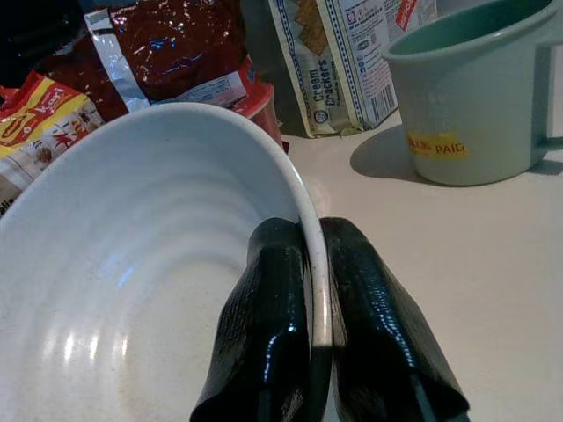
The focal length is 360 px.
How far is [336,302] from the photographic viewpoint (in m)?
0.07

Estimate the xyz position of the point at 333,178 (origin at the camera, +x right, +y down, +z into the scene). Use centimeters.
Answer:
(4.0, -2.2, 27.8)

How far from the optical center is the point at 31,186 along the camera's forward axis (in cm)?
15.1

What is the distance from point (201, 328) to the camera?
0.14 m

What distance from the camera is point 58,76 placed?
283 mm

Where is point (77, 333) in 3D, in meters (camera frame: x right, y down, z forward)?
(-0.089, 0.056, 0.154)

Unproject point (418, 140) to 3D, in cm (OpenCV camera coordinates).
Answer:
(8.0, -3.9, 21.0)

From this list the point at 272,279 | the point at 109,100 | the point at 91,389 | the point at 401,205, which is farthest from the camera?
the point at 109,100

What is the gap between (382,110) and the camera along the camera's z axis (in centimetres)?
31.4

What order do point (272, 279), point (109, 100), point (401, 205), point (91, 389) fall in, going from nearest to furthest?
point (272, 279) → point (91, 389) → point (401, 205) → point (109, 100)

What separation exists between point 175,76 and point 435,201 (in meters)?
0.21

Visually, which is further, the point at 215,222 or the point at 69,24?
the point at 69,24

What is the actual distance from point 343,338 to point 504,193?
173mm

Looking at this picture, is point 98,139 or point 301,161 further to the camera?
point 301,161

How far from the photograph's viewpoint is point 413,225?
19.9 cm

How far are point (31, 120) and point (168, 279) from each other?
162mm

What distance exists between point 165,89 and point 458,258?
237mm

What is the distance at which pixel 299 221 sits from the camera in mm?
85

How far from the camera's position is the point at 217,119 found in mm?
119

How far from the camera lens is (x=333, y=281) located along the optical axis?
7.1 cm

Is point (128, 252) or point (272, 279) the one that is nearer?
point (272, 279)

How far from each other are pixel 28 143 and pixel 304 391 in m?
0.23

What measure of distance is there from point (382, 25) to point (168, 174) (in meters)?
0.23
